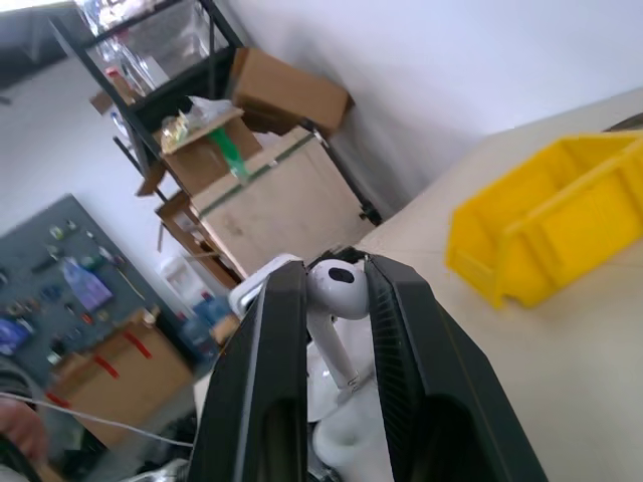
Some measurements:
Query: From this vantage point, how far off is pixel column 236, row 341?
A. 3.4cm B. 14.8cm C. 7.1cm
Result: C
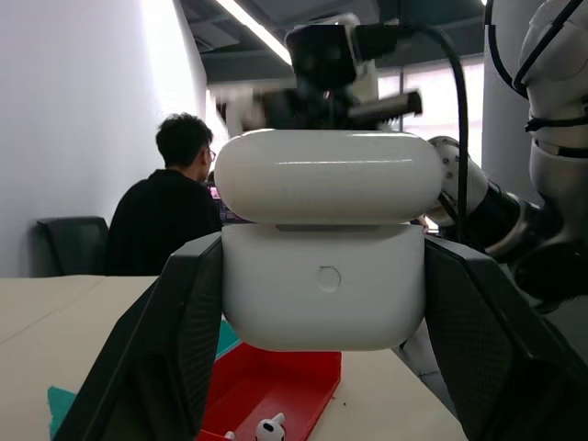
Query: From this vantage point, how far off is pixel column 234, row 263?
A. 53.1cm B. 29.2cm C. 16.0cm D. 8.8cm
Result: D
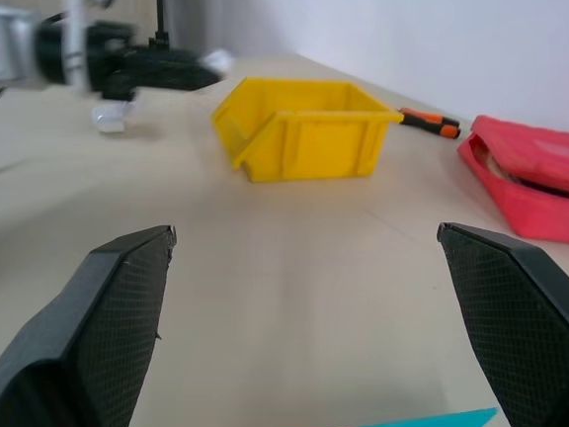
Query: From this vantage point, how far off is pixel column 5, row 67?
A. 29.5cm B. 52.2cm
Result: A
